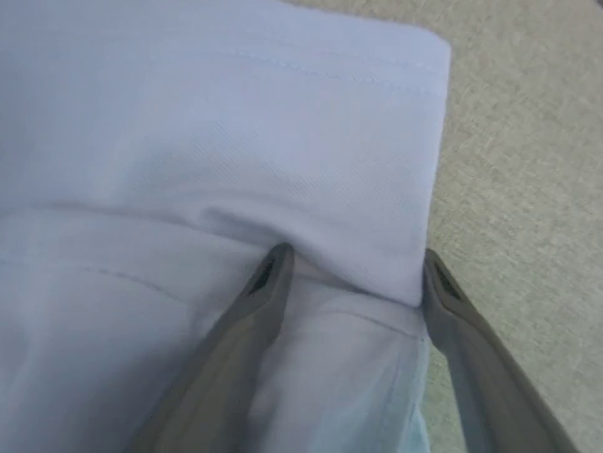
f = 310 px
Q1. What's the depth to point (602, 168)?
(A) 5.3 centimeters
(B) 1.6 centimeters
(C) 9.9 centimeters
(D) 2.9 centimeters
A1. (C)

Q2. Check whether the distance from the camera to point (18, 119) exceeds 23 centimeters.
(A) Yes
(B) No
A2. (B)

Q3. Based on this photo, what's the distance between point (349, 207) and the cloth at (189, 125)?
(A) 10.8 centimeters
(B) 5.3 centimeters
(C) 7.6 centimeters
A3. (B)

Q4. Let me know the depth of the cloth at (189, 125).
(A) 18.5 centimeters
(B) 9.4 centimeters
(C) 36.3 centimeters
A4. (B)

